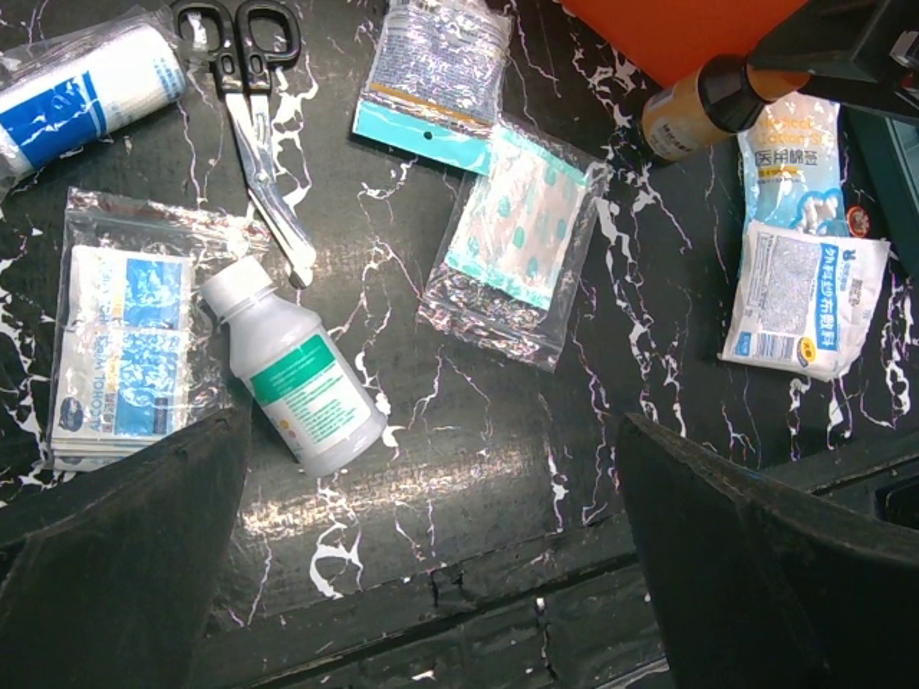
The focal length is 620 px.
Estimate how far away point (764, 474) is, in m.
0.42
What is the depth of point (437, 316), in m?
0.34
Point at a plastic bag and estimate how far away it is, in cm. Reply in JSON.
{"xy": [498, 293], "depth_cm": 35.1}
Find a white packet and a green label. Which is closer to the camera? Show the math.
White packet: at (812, 276), depth ≈ 40.5 cm
Green label: at (292, 372), depth ≈ 26.5 cm
Comparison: 26.5 < 40.5
Closer to the camera: green label
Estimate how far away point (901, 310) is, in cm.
48.8
